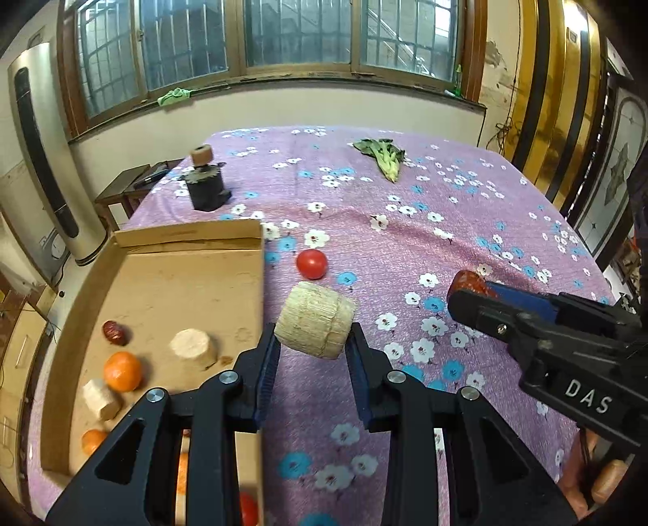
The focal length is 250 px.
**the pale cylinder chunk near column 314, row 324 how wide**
3.0 cm.

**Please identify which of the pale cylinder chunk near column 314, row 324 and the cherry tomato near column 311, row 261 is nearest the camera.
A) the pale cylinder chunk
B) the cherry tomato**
A)

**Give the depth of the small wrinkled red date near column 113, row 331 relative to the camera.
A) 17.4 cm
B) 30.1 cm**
A)

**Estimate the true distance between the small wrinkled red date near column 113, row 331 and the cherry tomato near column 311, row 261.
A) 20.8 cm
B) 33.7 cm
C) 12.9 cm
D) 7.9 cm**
A)

